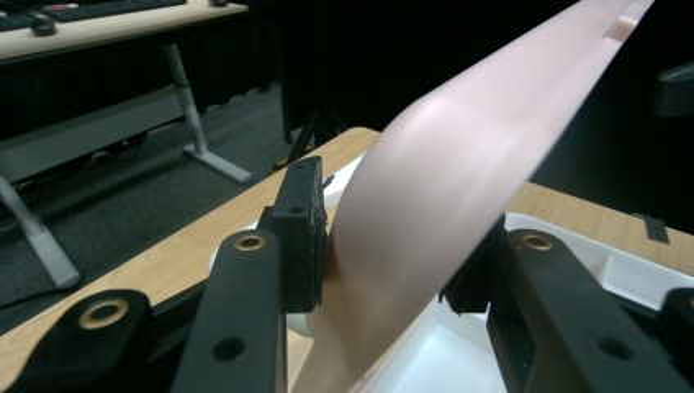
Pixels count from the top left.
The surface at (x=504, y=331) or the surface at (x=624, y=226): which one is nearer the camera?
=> Pretty sure it's the surface at (x=504, y=331).
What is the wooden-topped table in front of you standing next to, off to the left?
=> It is next to another desk with light grey metal legs.
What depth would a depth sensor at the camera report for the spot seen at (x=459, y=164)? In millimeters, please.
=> It's 66 millimeters away.
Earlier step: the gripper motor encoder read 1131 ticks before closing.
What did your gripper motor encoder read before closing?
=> 1131 ticks
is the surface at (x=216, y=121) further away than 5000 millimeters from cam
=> no
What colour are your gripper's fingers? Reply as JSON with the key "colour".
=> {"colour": "black"}
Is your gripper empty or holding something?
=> Your gripper is holding something between its fingers.
